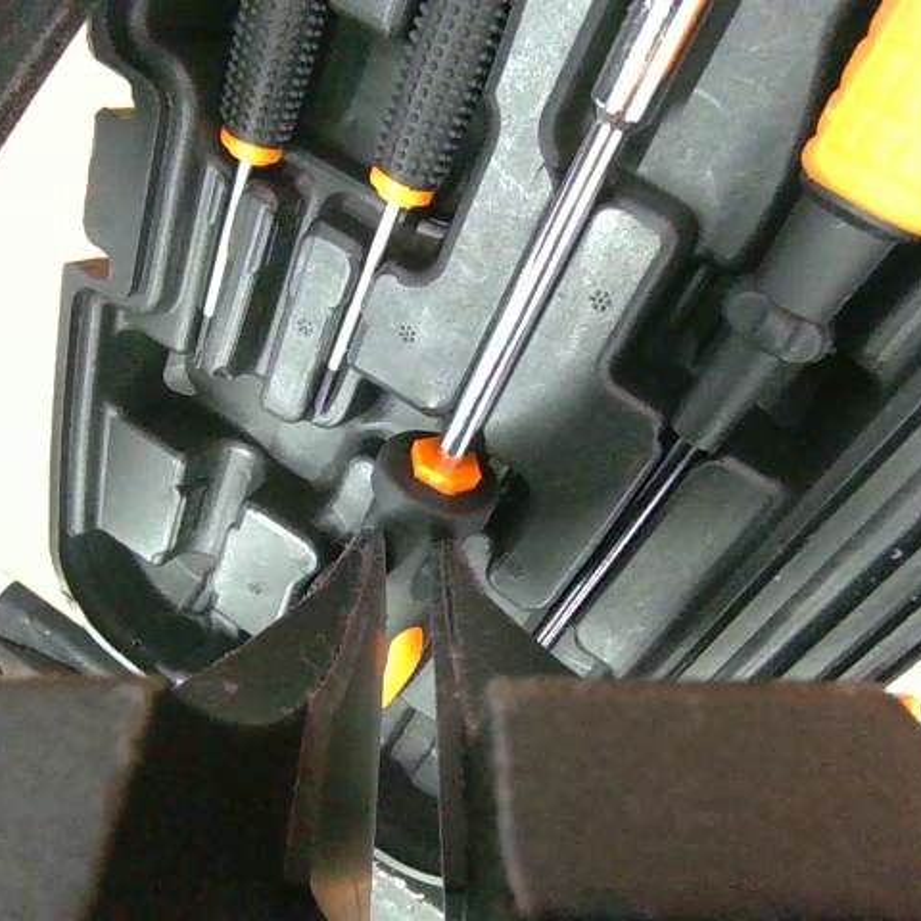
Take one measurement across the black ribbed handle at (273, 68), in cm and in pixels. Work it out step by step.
Real span ≈ 1.3 cm
Opposite edges: (228, 58), (310, 77)
Span in pixels = √((310 - 228)² + (77 - 58)²) = 84 px
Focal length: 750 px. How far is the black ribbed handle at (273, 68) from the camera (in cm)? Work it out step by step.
Distance = focal length · real span / span in pixels = 750 · 1.3 / 84 = 11.6 cm
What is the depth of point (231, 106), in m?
0.12
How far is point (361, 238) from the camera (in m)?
0.12
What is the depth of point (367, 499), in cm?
15.0
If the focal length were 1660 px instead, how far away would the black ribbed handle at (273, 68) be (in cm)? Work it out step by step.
Distance = focal length · real span / span in pixels = 1660 · 1.3 / 84 = 25.7 cm
